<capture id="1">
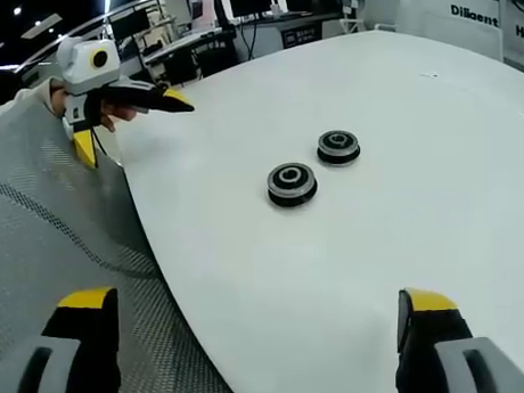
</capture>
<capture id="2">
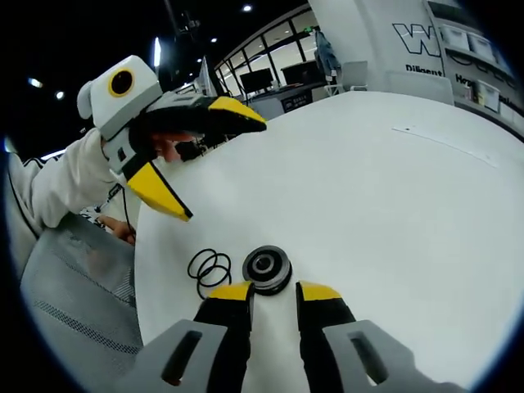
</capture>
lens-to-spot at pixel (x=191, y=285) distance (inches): 6
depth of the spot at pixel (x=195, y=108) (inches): 5
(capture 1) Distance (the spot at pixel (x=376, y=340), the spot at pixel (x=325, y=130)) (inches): 9
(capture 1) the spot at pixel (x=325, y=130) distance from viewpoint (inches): 11
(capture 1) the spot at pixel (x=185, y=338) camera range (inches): 6
